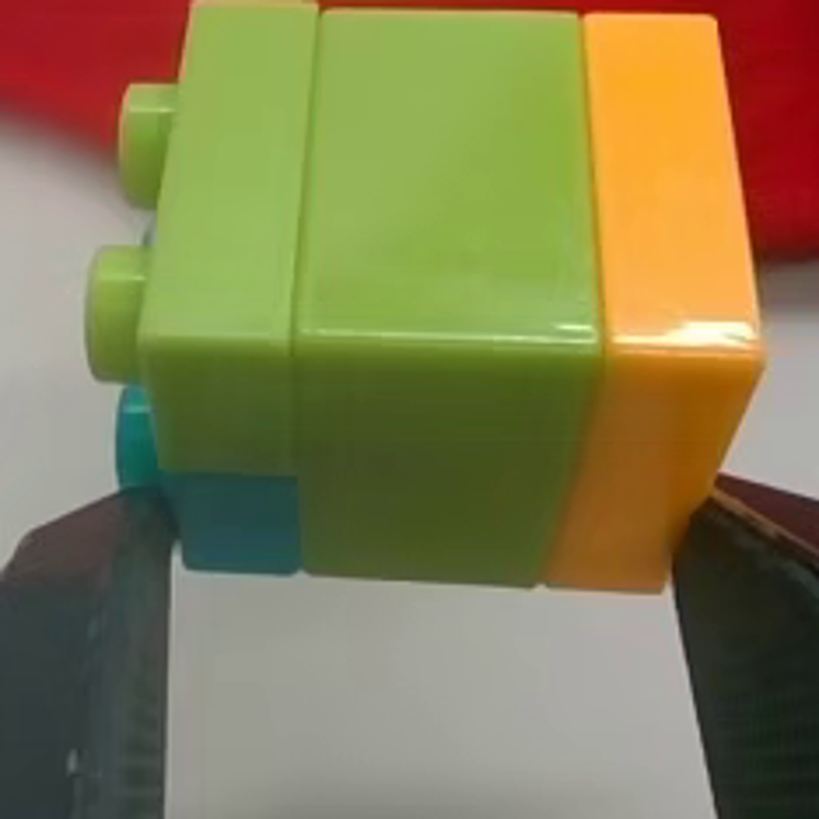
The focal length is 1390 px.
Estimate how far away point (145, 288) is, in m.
0.087
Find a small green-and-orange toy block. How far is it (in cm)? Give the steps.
Pixel: (428, 323)
Edge pixels: (93, 280), (754, 307)
Span in pixels = √((754 − 93)² + (307 − 280)²) = 662 px
Real span ≈ 4.2 cm
Distance from the camera = focal length × real span / span in pixels = 1390 × 4.2 / 662 = 8.8 cm
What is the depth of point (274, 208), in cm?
9.0
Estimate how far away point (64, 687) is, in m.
0.069
